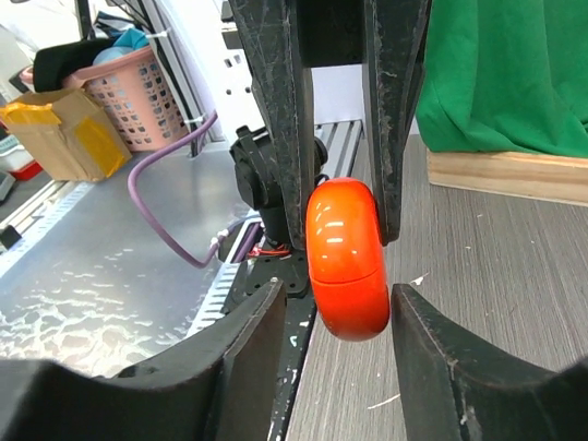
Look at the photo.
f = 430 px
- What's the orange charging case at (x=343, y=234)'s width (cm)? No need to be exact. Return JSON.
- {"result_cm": 2}
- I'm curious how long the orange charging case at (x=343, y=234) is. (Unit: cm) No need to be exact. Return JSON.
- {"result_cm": 5}
